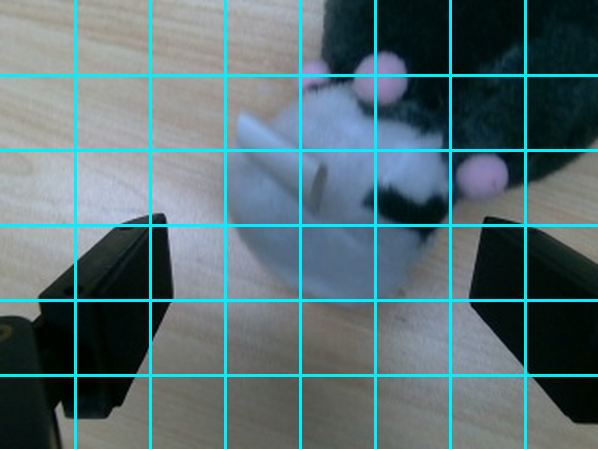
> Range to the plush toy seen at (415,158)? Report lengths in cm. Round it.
8 centimeters
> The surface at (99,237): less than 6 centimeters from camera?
no
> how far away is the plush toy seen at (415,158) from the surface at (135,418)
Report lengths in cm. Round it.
14 centimeters
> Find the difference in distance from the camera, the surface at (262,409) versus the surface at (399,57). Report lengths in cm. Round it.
7 centimeters
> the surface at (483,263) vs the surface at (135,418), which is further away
the surface at (135,418)
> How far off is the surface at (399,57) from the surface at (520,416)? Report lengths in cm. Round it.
13 centimeters
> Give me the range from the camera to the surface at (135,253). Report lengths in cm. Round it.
8 centimeters
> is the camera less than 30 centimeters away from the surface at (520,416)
yes
